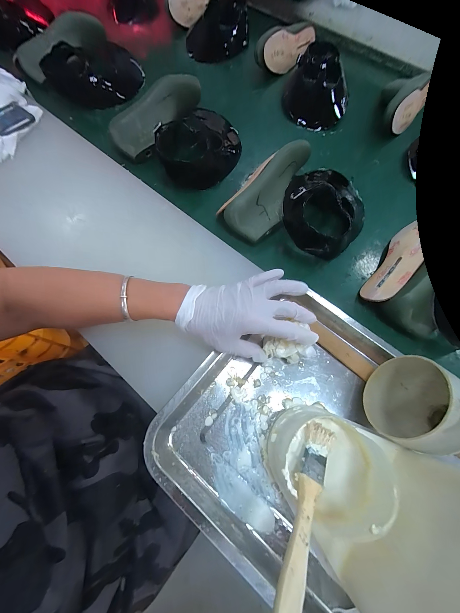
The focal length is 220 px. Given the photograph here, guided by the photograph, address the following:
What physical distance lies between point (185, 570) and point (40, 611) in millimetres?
967

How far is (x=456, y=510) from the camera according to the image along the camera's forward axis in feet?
0.493

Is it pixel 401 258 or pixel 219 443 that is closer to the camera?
pixel 219 443

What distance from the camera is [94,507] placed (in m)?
0.259

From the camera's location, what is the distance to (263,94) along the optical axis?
0.587 meters

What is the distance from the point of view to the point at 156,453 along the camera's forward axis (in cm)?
23.5

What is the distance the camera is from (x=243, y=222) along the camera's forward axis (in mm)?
397

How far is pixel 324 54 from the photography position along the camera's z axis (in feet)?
1.658

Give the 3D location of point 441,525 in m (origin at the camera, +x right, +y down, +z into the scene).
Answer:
(0.146, 0.151, 0.152)

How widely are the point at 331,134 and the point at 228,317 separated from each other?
564 millimetres

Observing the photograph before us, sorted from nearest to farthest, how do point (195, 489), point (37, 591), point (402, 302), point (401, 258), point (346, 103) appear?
point (37, 591) < point (195, 489) < point (402, 302) < point (401, 258) < point (346, 103)

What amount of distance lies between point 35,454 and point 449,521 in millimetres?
361

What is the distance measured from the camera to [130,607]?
277mm

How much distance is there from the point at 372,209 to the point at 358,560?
52.9cm

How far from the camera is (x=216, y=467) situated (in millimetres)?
248

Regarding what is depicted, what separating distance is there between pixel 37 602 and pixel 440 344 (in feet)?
1.726

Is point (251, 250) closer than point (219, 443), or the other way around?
point (219, 443)

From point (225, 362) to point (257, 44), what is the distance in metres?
0.735

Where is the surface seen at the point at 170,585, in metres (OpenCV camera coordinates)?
(-0.208, 0.969, 0.766)

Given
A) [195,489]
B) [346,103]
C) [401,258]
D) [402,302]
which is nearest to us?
[195,489]

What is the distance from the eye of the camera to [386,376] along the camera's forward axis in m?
0.273

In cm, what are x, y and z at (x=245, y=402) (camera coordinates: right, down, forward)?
(1.9, 11.8, 27.2)

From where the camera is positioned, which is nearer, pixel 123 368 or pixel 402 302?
pixel 123 368
